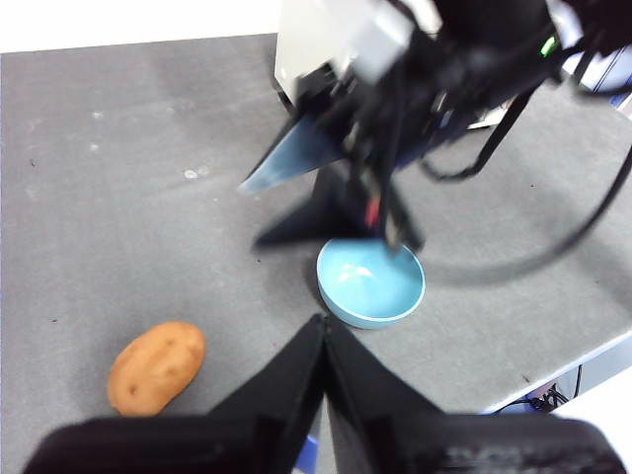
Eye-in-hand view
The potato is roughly 6.3 cm across.
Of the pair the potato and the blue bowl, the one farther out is the blue bowl.
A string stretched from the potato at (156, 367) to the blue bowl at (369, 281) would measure 25.6 cm.
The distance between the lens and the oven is 62.3 cm.
